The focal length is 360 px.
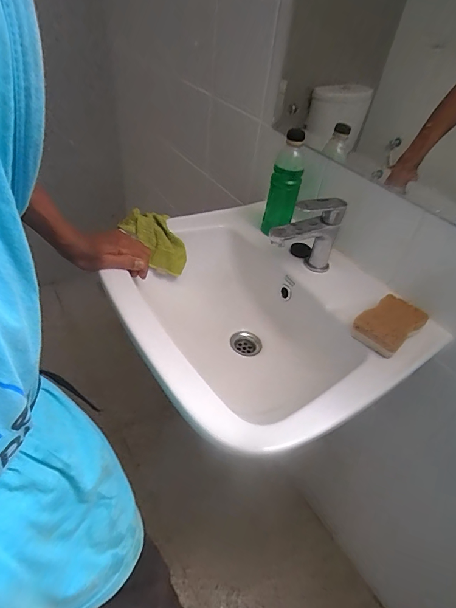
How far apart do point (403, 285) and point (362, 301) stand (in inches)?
5.40

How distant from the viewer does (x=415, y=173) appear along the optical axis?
3.377 feet

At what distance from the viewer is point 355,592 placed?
3.057ft

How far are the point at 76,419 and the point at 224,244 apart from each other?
0.436 metres

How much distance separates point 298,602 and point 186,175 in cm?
121.1

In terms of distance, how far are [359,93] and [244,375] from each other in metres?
1.737

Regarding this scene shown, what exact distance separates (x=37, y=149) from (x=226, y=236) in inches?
21.29

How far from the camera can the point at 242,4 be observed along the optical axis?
27.50 inches

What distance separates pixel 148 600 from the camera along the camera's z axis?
0.455 m

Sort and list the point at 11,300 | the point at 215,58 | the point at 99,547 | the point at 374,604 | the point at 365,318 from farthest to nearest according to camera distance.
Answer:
the point at 374,604, the point at 215,58, the point at 365,318, the point at 99,547, the point at 11,300

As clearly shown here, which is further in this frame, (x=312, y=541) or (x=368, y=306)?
(x=312, y=541)

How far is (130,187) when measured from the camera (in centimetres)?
144.3

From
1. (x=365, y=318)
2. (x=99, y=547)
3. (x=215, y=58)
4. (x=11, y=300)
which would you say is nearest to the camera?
(x=11, y=300)

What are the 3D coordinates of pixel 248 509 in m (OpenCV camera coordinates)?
(0.057, 0.558, 0.981)

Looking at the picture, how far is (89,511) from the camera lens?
382mm

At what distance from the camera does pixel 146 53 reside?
1030 millimetres

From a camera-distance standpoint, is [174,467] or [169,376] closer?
[169,376]

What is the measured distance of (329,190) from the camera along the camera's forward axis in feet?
2.238

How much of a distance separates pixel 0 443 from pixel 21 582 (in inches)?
6.20

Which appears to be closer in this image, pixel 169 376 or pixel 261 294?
pixel 169 376

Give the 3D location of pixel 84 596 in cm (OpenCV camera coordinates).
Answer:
(-15.1, 30.8, 38.0)

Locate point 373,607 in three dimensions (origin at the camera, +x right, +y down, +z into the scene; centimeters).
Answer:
(36.8, 76.9, 91.6)

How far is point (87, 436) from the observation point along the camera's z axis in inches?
15.06
